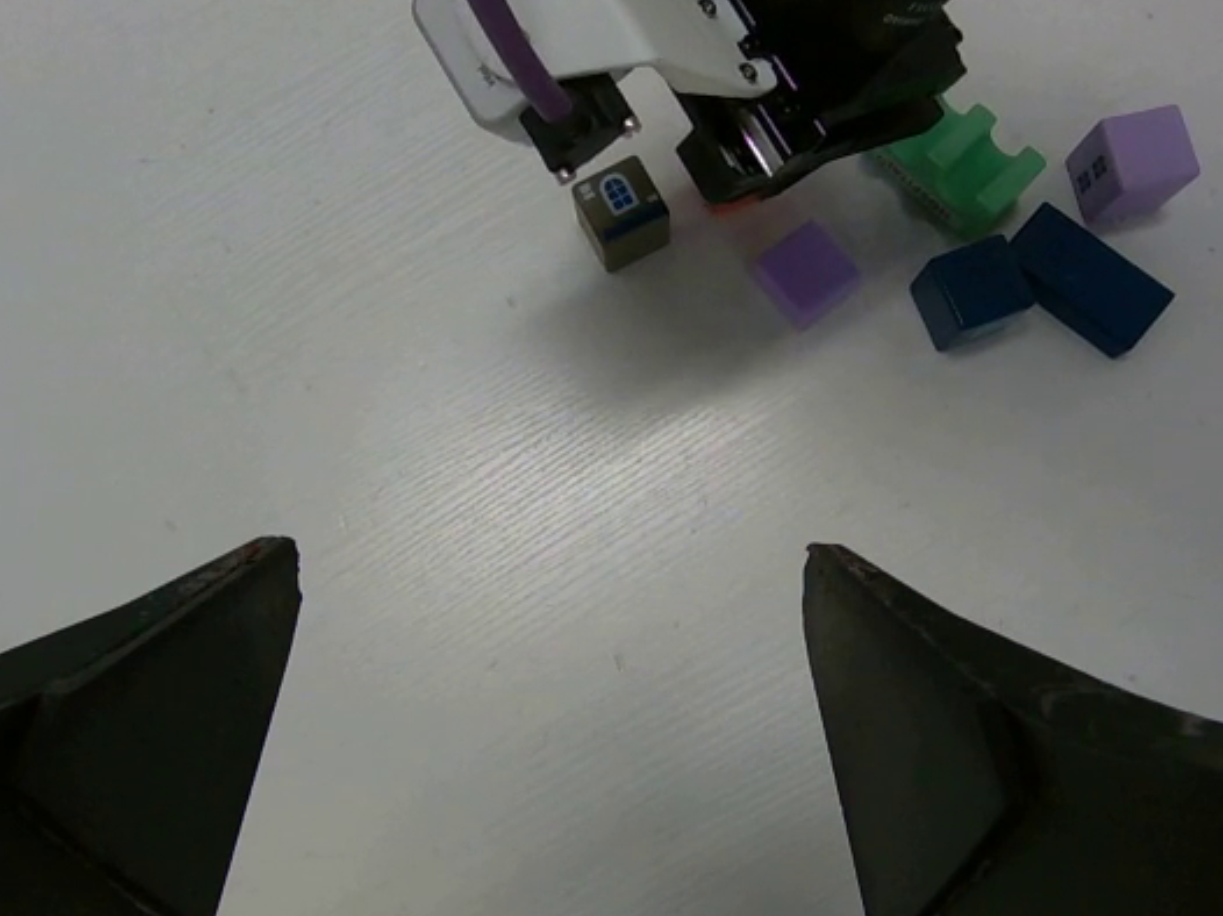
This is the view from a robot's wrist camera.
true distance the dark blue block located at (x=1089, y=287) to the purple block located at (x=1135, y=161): 2 inches
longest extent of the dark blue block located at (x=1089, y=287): 2 inches
